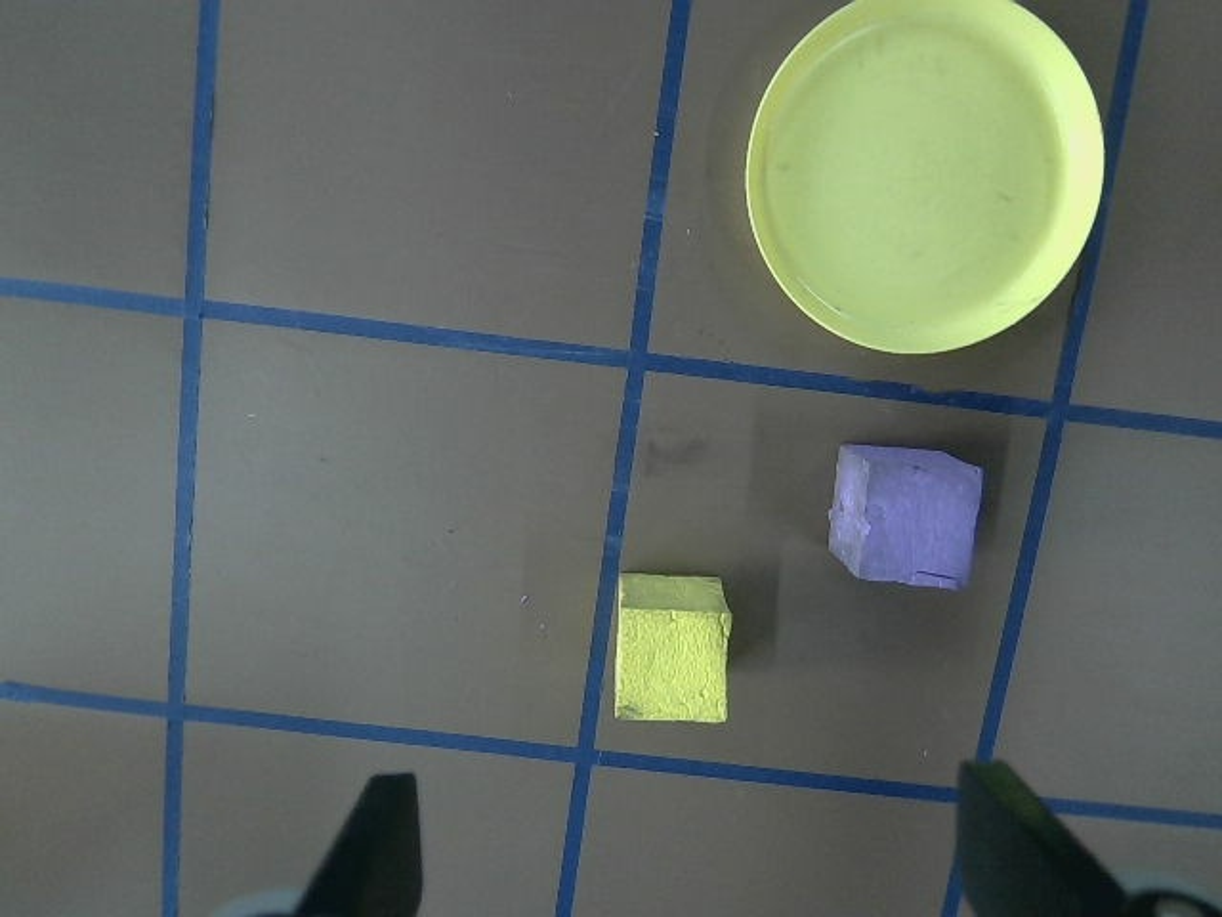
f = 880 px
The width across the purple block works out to 7.4 centimetres.
